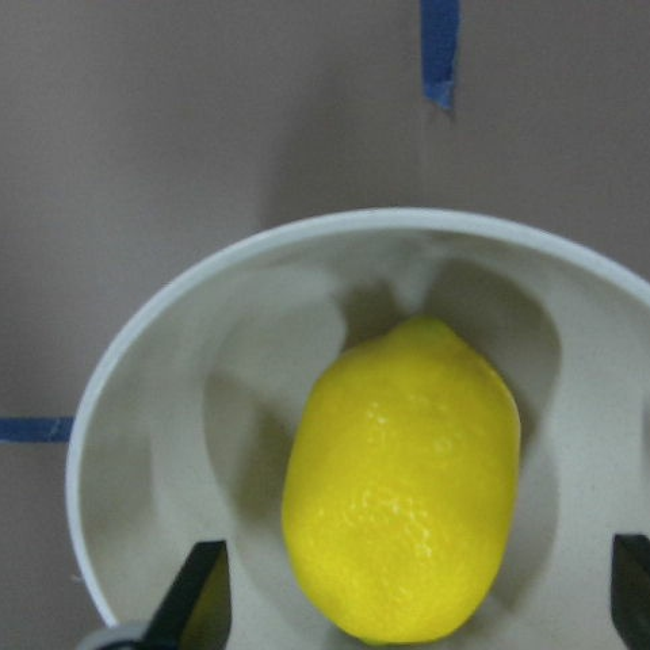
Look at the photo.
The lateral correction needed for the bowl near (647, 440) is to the right.
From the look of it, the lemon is 143 mm from the camera.
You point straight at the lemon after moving 5 mm to the left and 26 mm up.
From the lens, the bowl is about 165 mm away.
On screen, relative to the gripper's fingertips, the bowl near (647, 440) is higher.
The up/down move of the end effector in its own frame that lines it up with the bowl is 27 mm up.
